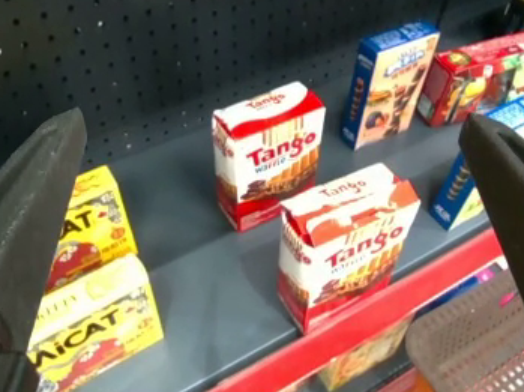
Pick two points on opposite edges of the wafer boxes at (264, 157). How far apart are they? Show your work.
True size ~ 10.8 cm
Edge pixels: (216, 175), (322, 136)
Apparent size = sqrt((322 - 216)**2 + (175 - 136)**2) = 113 px
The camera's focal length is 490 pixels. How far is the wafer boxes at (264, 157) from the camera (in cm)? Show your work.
Depth = focal length * true size / apparent size = 490 * 10.8 / 113 = 46.8 cm
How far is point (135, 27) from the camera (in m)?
0.49
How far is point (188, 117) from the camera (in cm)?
59.2
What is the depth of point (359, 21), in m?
0.64
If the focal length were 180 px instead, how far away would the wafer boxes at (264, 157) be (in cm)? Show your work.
Depth = focal length * true size / apparent size = 180 * 10.8 / 113 = 17.2 cm
